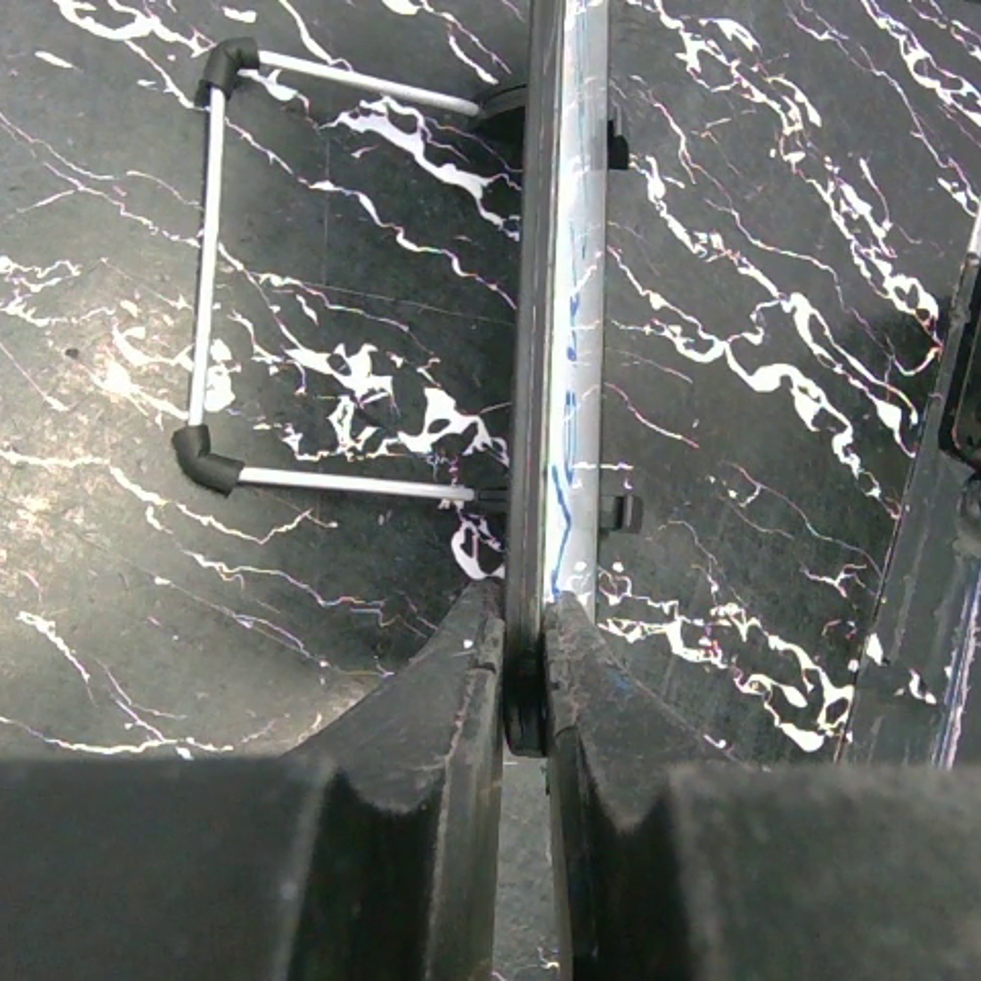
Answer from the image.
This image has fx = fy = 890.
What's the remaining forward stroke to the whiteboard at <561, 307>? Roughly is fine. roughly 1 inch
